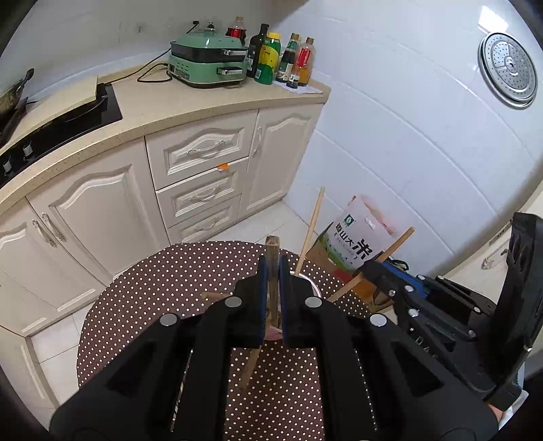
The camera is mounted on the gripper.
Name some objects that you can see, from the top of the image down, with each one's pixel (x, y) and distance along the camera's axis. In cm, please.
1. dark glass bottle: [256, 41]; 67.2 cm
2. green electric cooker: [207, 57]; 52.6 cm
3. dark glass bottle: [287, 61]; 76.2 cm

